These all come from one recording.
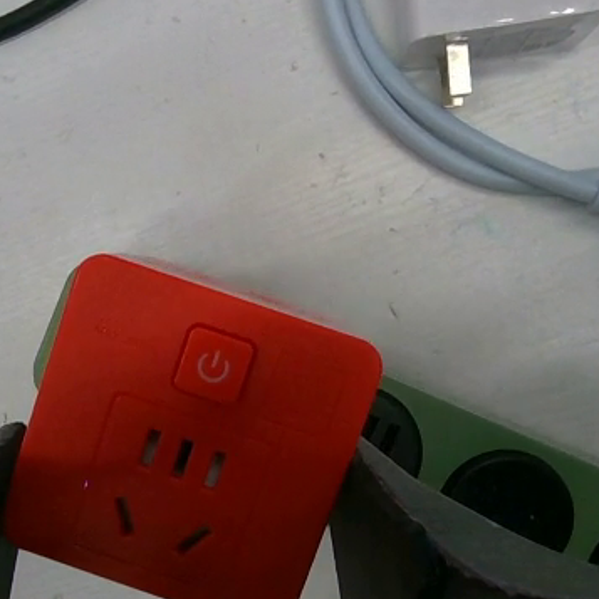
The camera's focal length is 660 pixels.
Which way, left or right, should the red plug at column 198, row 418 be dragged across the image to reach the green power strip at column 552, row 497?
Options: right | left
right
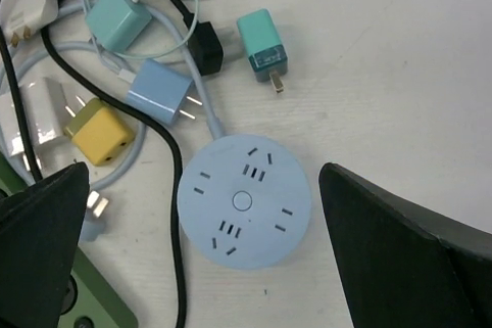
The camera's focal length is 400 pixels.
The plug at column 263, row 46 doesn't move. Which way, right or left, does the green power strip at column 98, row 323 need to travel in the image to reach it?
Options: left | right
right
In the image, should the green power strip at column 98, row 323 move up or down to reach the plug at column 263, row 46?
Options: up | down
up
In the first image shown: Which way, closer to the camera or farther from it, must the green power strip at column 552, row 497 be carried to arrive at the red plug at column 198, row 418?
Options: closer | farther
closer
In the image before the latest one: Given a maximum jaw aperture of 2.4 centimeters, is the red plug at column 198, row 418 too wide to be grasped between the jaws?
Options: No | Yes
Yes
